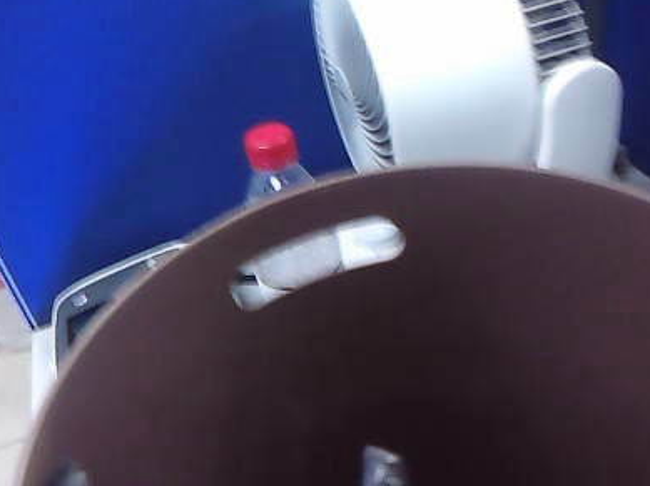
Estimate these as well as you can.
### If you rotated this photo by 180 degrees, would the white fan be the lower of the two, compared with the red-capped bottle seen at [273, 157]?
Yes

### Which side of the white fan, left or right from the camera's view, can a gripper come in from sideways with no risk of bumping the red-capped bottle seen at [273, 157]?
Right

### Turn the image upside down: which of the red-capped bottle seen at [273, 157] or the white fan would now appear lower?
The white fan

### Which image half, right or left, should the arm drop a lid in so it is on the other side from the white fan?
Left

